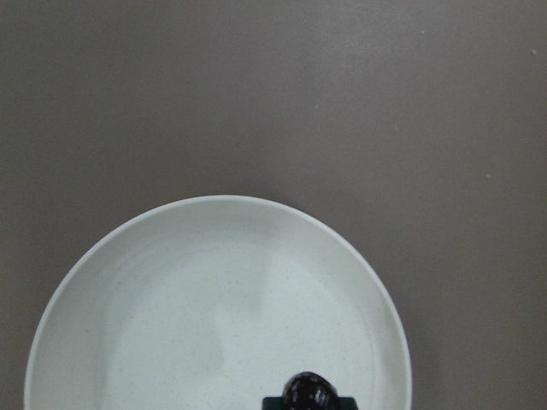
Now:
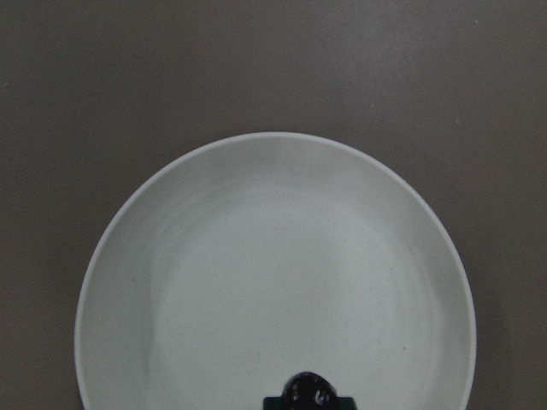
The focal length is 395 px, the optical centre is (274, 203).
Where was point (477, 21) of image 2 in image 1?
[424, 31]
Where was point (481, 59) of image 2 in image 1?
[424, 68]
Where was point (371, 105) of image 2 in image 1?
[316, 106]
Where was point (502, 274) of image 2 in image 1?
[422, 272]
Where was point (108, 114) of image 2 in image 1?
[55, 96]
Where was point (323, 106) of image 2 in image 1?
[270, 103]
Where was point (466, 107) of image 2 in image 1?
[405, 114]
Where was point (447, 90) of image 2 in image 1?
[389, 97]
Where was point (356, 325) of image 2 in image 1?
[285, 313]
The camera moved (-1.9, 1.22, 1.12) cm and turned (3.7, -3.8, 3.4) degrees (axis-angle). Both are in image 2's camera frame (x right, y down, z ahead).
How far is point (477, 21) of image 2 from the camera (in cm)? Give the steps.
In image 1: (424, 31)
Lens distortion: small
Corrected for the turn = (424, 31) rotated by (-3.7, 3.8, -3.4) degrees = (440, 47)
Parallax in x = 440 − 477 = -37 px
Pixels from centre = 440 − 274 = 166 px
Depth = (focal length × move right − pixels from centre × move ahead) / parallax = (395 × (-1.9) − 166 × 1.12) / (-37) = (-750.5 − 185.92) / (-37) = -936.42 / (-37) = 25.3 cm
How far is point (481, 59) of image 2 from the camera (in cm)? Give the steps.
In image 1: (424, 68)
Lens distortion: small
Corrected for the turn = (424, 68) rotated by (-3.7, 3.8, -3.4) degrees = (444, 83)
Parallax in x = 444 − 481 = -37 px
Pixels from centre = 444 − 274 = 170 px
Depth = (focal length × move right − pixels from centre × move ahead) / parallax = (395 × (-1.9) − 170 × 1.12) / (-37) = (-750.5 − 190.4) / (-37) = -940.9 / (-37) = 25.4 cm
